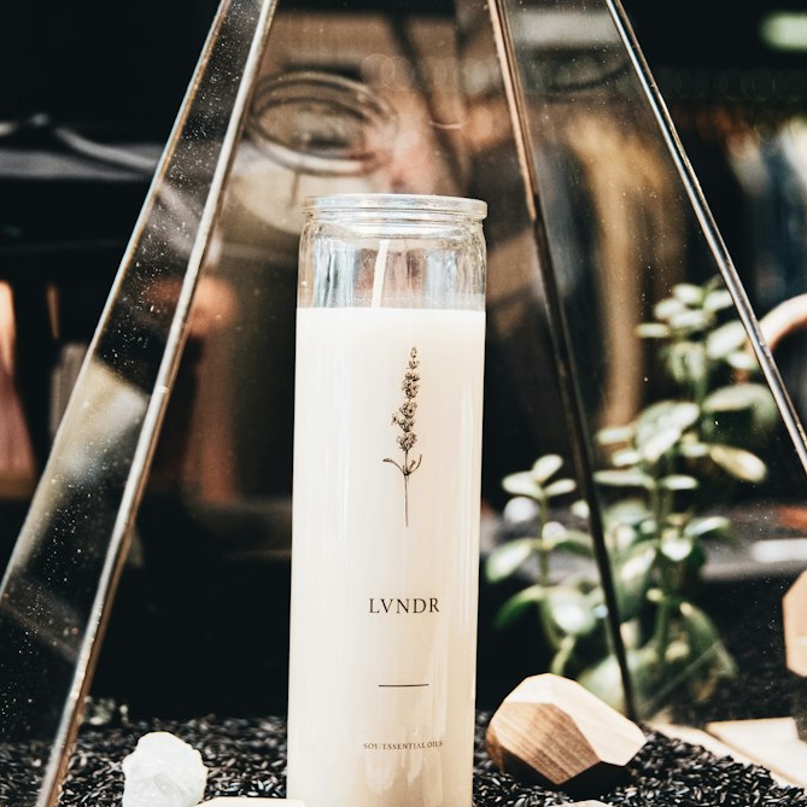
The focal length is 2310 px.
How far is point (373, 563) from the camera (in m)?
0.698
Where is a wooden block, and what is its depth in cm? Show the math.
Location: (562, 736)
Edges: (493, 717), (632, 758)
Size in pixels = √((632 − 493)² + (758 − 717)²) = 145 px
Actual size ≈ 4.8 cm
Distance from the camera = focal length × actual size ÷ size in pixels = 2310 × 4.8 ÷ 145 = 76.5 cm
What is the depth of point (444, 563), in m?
0.706
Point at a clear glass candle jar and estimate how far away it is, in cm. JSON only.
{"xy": [386, 515], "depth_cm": 69.6}
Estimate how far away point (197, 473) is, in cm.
88.8
